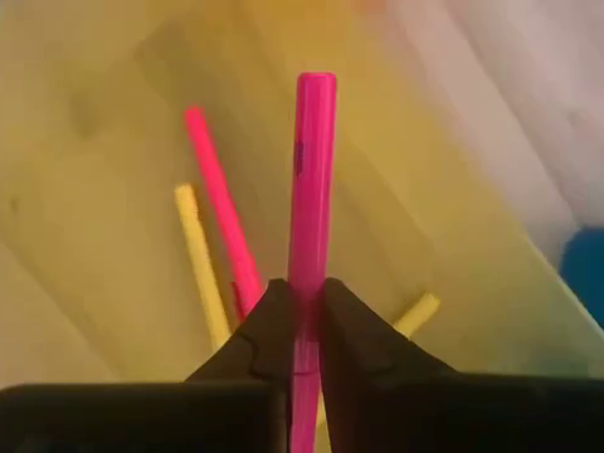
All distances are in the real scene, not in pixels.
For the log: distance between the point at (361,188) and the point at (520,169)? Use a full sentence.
The distance separating the point at (361,188) and the point at (520,169) is roughly 0.082 m.
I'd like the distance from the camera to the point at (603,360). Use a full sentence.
The camera sees the point at (603,360) at a depth of 0.228 m.
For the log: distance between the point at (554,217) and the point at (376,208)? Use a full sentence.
The vector from the point at (554,217) to the point at (376,208) has a length of 0.093 m.
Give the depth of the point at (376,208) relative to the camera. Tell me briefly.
The depth of the point at (376,208) is 0.210 m.
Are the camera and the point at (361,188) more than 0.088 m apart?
Yes.
